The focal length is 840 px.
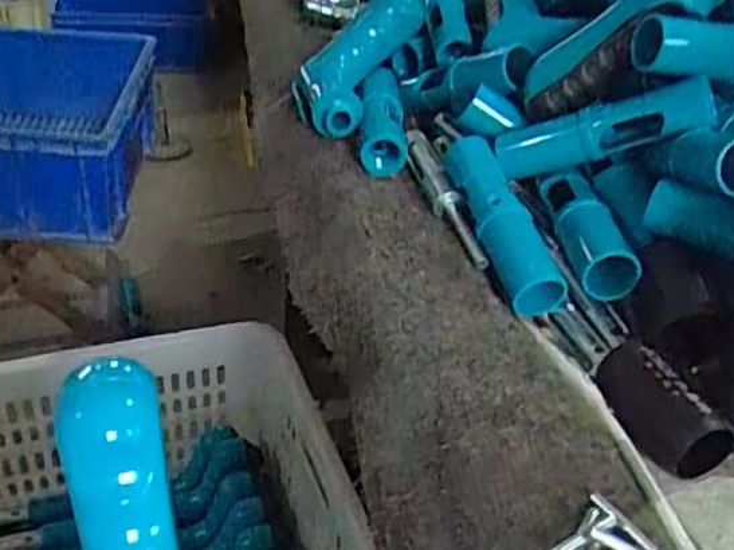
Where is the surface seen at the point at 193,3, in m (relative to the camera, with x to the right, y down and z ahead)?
(-0.226, -0.355, 1.082)

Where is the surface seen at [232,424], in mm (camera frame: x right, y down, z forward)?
(-145, 162, 900)

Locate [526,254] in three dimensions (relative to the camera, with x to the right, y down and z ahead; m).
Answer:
(0.080, -0.010, 0.424)

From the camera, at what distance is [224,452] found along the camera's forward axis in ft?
2.81

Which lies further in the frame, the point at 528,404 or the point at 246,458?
the point at 246,458

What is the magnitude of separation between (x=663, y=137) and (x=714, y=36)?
53mm

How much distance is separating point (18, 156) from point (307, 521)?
1.516ft

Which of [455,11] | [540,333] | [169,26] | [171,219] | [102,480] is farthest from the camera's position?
[171,219]

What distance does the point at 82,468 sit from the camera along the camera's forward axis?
27.5 cm

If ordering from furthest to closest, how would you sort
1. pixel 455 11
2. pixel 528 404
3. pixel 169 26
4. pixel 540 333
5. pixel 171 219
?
pixel 171 219 > pixel 169 26 > pixel 455 11 > pixel 540 333 > pixel 528 404

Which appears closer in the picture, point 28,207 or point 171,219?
point 28,207

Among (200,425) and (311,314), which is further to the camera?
(200,425)

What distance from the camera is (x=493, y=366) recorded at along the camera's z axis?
380 millimetres

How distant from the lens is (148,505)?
0.27 meters

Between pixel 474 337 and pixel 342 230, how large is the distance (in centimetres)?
9.8

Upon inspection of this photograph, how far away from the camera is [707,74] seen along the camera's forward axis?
0.42 meters

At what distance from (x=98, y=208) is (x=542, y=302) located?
1.934 ft

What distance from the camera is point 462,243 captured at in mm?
446

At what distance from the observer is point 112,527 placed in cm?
27.3

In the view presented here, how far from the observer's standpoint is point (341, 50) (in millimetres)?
522

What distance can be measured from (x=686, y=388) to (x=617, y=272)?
67 millimetres

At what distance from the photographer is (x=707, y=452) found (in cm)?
35.6

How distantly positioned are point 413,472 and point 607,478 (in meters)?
0.08
